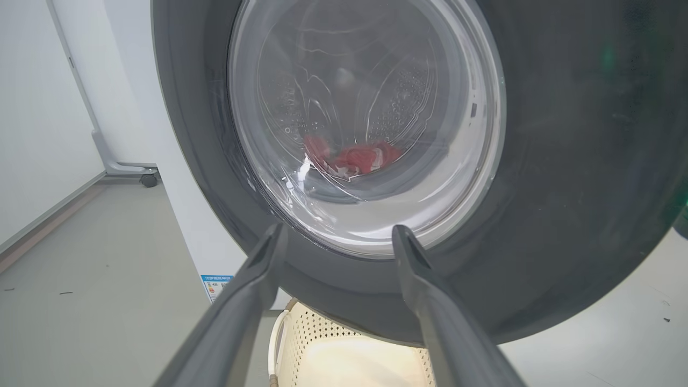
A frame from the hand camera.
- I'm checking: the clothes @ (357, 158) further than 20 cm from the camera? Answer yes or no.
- Yes.
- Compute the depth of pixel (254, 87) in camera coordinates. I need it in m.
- 0.343 m.
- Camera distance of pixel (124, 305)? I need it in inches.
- 22.2 in.
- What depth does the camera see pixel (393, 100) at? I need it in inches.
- 15.3 in.
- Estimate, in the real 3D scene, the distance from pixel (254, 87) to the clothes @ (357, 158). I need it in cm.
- 19.3 cm.
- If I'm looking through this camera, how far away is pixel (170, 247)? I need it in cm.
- 72.7 cm.
